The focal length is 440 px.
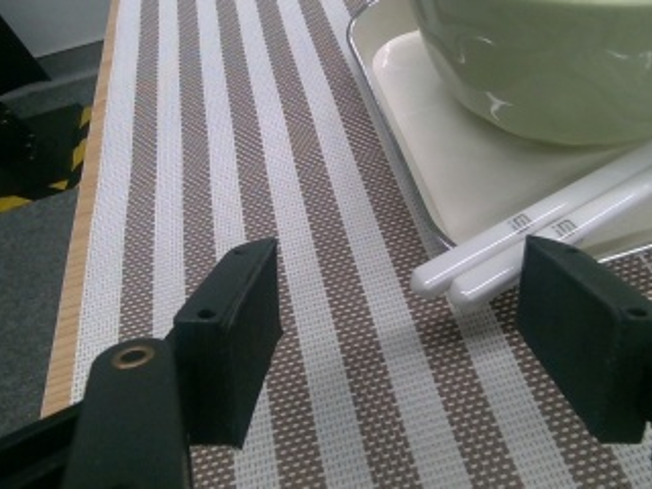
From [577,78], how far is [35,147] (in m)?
1.474

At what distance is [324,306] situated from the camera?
137 mm

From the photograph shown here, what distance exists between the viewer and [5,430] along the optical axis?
841 mm

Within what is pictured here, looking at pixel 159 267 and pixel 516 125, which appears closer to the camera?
pixel 516 125

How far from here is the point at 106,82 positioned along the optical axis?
23.5cm

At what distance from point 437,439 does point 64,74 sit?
1.770 metres

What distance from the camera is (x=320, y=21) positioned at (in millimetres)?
228

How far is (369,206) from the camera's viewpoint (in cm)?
15.5

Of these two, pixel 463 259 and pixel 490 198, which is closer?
pixel 463 259

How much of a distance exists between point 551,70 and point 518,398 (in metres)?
0.083

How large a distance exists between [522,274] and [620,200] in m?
0.029

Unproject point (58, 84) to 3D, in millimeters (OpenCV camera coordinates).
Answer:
(-867, -520, 1488)

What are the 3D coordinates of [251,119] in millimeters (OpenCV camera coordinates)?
(-32, -55, 195)

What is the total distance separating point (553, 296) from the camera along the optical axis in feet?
0.264

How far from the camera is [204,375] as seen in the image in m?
0.070

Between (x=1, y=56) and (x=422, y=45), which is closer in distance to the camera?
(x=422, y=45)

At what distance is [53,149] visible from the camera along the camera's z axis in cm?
125.8

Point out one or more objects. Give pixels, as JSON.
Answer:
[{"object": "white chopsticks", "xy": [492, 267]}]
